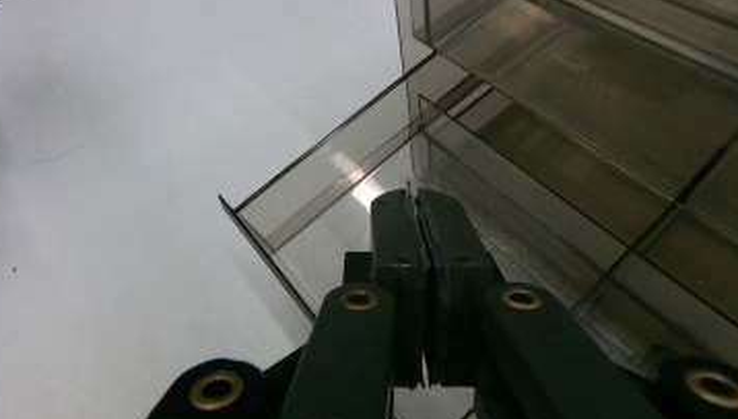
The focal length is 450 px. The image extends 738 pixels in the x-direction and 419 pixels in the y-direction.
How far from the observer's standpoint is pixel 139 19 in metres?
0.287

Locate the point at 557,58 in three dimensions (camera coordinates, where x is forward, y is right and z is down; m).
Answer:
(0.090, 0.039, -0.031)

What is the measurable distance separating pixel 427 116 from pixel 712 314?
90 millimetres

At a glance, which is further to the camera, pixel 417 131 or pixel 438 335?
pixel 417 131

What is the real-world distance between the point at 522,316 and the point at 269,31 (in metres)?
0.241

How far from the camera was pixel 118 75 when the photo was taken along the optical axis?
0.855ft

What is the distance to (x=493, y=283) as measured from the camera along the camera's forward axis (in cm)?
7.6

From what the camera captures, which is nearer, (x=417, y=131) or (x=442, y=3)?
(x=442, y=3)

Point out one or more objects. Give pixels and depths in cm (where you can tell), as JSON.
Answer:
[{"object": "box", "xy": [605, 157]}, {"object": "drawer", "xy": [316, 170], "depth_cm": 12.8}]

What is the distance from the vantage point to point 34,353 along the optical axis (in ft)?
0.581

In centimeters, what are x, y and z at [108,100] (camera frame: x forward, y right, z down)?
(25.1, -14.7, -6.2)

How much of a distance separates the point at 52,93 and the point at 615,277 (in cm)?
30.2

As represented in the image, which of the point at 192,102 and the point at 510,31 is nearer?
the point at 510,31

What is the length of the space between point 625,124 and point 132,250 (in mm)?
191

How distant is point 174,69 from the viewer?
0.837ft

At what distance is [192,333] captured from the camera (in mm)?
171

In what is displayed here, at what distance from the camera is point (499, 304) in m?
0.068

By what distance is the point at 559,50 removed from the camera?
88 millimetres
